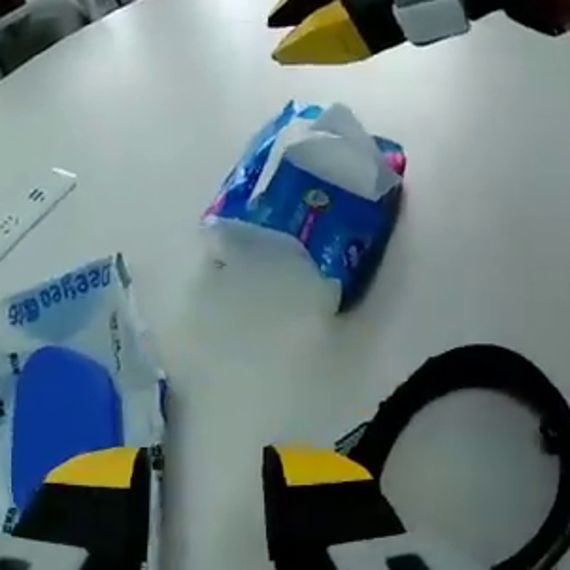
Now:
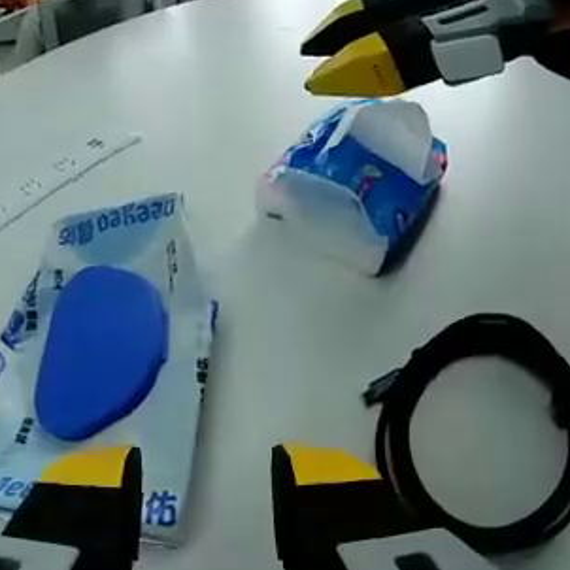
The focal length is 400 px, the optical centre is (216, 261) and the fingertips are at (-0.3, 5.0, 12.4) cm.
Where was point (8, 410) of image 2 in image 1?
out of view
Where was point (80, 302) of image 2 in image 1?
[38, 386]
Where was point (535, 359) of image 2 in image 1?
[520, 386]
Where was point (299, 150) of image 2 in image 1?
[230, 191]
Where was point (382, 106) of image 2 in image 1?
[319, 125]
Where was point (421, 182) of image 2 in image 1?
[375, 197]
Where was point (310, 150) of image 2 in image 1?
[240, 192]
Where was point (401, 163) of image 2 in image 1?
[347, 184]
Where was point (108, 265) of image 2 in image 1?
[57, 344]
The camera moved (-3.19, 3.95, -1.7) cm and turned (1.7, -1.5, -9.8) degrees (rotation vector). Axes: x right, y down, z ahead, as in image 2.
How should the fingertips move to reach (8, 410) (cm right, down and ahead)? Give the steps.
Match in image 1: out of view, so can't triangulate
Depth by eye ≈ 18.7 cm
Right of the camera ≈ -11.4 cm
Down from the camera ≈ 8.1 cm
Offset = (right, down, depth) − fingertips = (-11.4, 8.1, 18.7) − (-0.3, 5.0, 12.4) = (-11.1, 3.1, 6.3) cm
If I closed now, would that point be between the fingertips? no
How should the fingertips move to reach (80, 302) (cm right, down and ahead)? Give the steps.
Match in image 1: (38, 386)
Lens distortion: too large to triangulate
Depth by eye ≈ 23.1 cm
Right of the camera ≈ -8.2 cm
Down from the camera ≈ 2.5 cm
Offset = (right, down, depth) − fingertips = (-8.2, 2.5, 23.1) − (-0.3, 5.0, 12.4) = (-7.9, -2.5, 10.7) cm
If I closed now, would that point be between the fingertips? no
